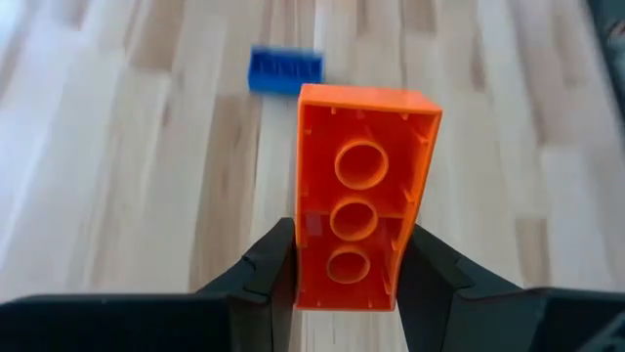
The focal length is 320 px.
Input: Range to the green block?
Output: not visible
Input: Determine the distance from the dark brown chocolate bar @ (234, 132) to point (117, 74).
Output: no dark brown chocolate bar in view
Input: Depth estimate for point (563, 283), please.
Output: 260 millimeters
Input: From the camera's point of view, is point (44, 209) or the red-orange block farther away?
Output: point (44, 209)
